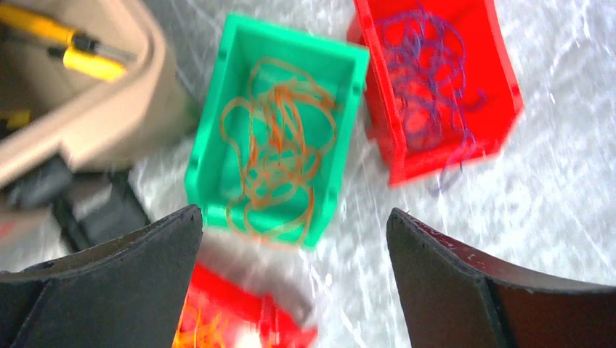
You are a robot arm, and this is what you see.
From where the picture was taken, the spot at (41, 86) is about 0.30 metres away.
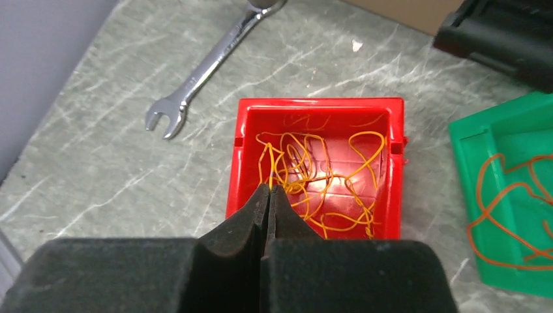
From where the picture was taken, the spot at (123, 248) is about 0.03 metres away.
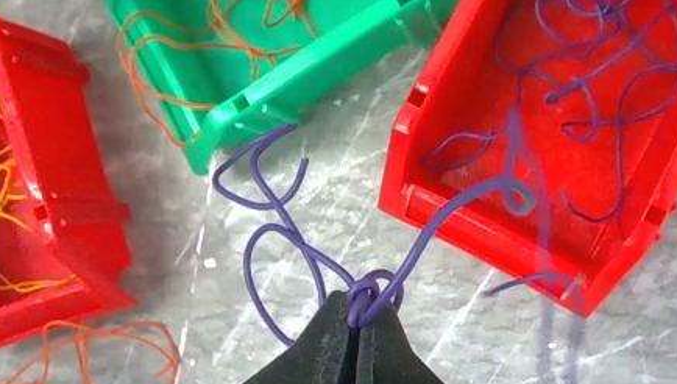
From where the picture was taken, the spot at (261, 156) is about 0.40 metres away.
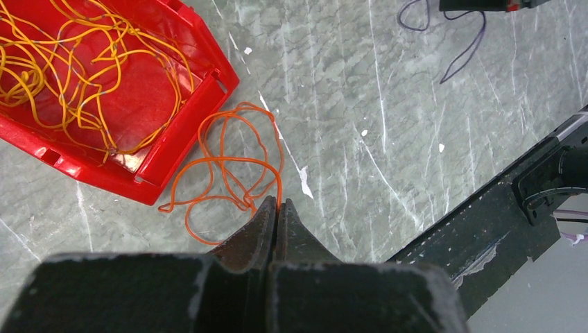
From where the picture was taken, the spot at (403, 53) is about 0.34 metres away.
